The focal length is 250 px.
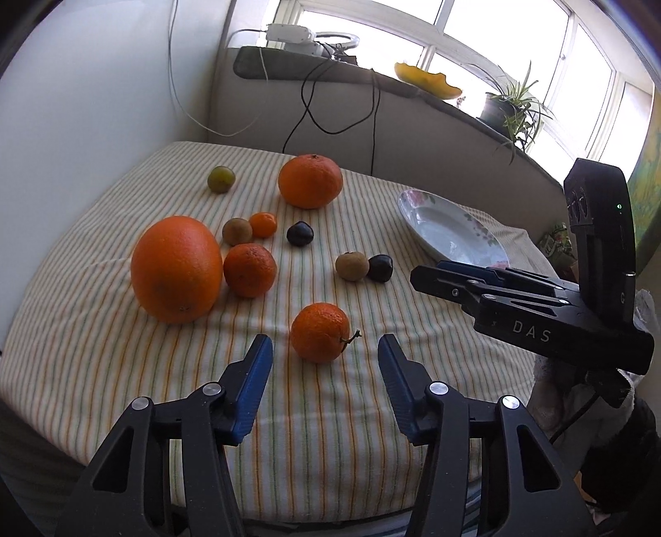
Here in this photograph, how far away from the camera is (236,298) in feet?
0.584

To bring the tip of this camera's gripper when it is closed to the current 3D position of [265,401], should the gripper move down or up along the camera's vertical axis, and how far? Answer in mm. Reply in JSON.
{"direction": "down", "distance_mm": 39}

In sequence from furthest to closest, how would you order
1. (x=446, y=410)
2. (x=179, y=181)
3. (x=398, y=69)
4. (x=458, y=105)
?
(x=458, y=105), (x=398, y=69), (x=179, y=181), (x=446, y=410)

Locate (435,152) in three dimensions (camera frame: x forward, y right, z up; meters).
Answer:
(0.551, 0.278, 0.309)

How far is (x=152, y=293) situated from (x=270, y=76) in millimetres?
533

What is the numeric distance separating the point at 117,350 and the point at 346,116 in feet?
1.907

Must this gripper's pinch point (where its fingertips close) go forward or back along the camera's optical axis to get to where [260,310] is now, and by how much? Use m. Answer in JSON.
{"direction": "forward", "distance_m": 0.045}

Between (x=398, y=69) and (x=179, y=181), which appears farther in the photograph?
(x=398, y=69)

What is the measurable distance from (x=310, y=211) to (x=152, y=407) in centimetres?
25.7

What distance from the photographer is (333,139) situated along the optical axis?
0.536 m

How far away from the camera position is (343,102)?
470mm

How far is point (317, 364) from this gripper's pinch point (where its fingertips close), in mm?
37

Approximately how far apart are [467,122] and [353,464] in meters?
0.702

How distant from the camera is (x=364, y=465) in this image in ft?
0.378

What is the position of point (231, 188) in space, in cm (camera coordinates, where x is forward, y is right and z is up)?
(28.3, -11.5, 10.4)

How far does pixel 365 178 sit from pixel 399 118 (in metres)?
0.249

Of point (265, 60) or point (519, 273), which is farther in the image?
point (265, 60)

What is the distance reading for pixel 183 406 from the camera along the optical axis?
6.8 centimetres

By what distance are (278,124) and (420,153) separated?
351 millimetres

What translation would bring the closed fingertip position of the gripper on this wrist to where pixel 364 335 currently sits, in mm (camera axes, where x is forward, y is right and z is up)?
(52, 28, -11)

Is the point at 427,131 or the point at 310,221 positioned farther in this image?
the point at 427,131

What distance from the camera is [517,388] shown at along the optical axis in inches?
6.86

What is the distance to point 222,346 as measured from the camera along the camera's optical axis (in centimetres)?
14.7

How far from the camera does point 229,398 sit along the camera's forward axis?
0.072 metres

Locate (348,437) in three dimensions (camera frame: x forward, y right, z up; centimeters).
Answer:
(12.6, 1.3, -9.5)

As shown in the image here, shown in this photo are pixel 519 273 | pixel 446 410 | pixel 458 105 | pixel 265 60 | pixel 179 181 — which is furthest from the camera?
pixel 458 105

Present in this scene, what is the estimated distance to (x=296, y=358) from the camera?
15.6cm
